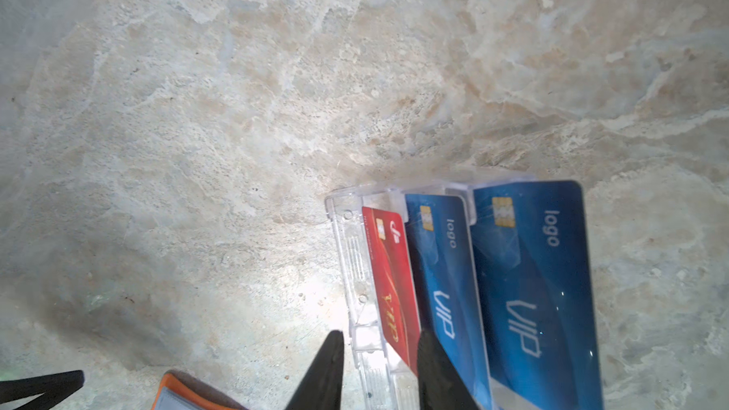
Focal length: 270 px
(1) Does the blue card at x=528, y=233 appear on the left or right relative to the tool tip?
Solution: Right
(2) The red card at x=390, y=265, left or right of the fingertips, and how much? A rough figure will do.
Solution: 1 centimetre to the right
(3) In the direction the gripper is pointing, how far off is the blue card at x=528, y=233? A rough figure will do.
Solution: 2 centimetres
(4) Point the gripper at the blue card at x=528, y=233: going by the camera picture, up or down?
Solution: Up
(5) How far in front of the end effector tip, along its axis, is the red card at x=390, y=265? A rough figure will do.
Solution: 6 centimetres
